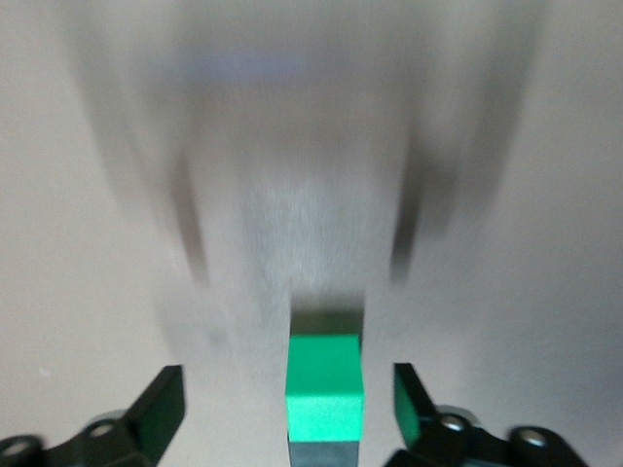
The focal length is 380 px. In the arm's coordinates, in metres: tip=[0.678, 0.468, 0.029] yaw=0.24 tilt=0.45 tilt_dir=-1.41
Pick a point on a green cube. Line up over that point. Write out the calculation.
Green cube: pixel (325, 387)
Where the gripper would land: (294, 313)
Offset right in the image ≈ 0.016 m
Offset up in the image ≈ -0.011 m
Image right, in the arm's axes = (cos(yaw), sin(yaw)) = (cos(0.24), sin(0.24)) = (0.971, 0.238)
Image up, in the arm's axes = (-sin(yaw), cos(yaw)) = (-0.238, 0.971)
Move = offset right * image right + offset up * image up = 0.016 * (0.971, 0.238) + (-0.011) * (-0.238, 0.971) = (0.018, -0.007) m
Target = tip + move = (0.678, 0.468) + (0.018, -0.007) = (0.696, 0.461) m
Distance to move = sqrt(0.018^2 + (-0.007)^2) = 0.019 m
Lined up before the move (within 0.02 m)? 0.019 < 0.02, so yes
